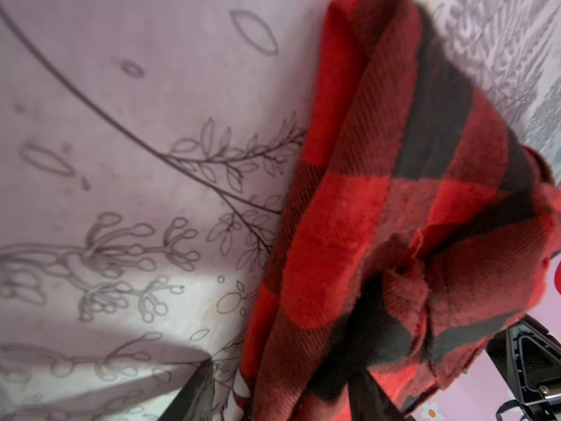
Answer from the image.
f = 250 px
[request] how much do we translate the arm in the plane at right angles to the fingers to target the cloth at (x=428, y=219)
Round it.
[reply] To center the cloth at (x=428, y=219) on the tool axis, the gripper moves 5 centimetres to the right and 5 centimetres up.
[request] After going 3 centimetres forward, am I still short of the cloth at (x=428, y=219)? True or false?
[reply] False
